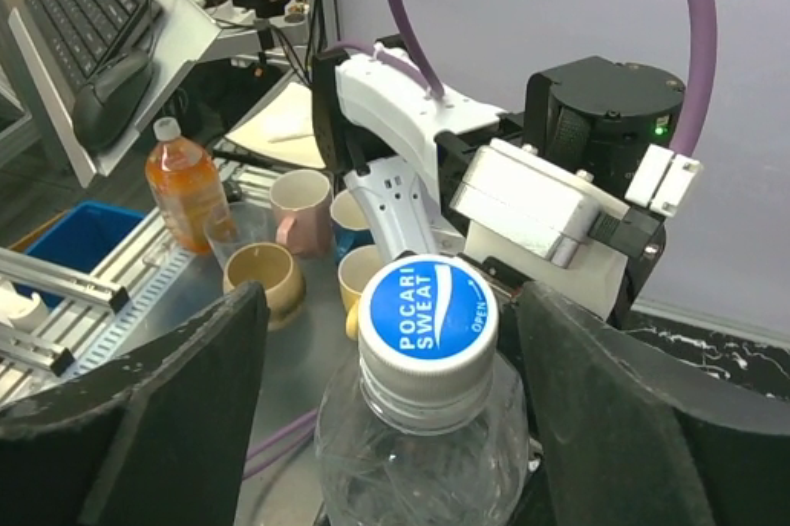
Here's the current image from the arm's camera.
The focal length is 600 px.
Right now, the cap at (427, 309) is 3cm from the gripper tips.
